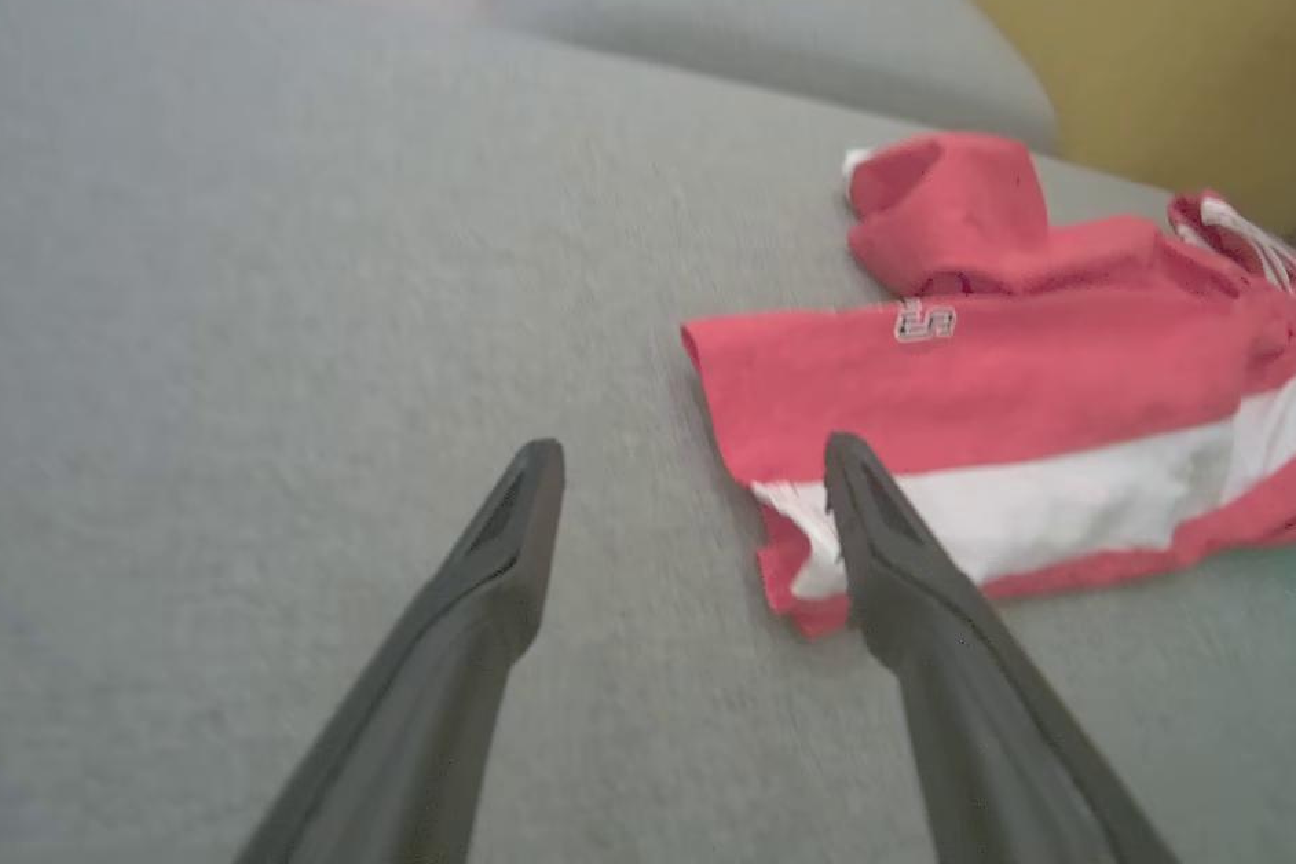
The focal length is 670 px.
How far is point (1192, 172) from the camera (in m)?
0.688
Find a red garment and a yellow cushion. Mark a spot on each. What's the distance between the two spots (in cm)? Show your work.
Red garment: pixel (1109, 407), depth ~ 23.4 cm
Yellow cushion: pixel (1244, 15), depth ~ 60.3 cm
Offset in the image plane ~ 51.9 cm
Depth offset = 60.3 - 23.4 = 36.9 cm
Distance = sqrt(offset in the image plane**2 + depth offset**2) = sqrt(51.9**2 + 36.9**2) = 63.7 cm
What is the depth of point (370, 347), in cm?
19.5
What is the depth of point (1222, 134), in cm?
65.7
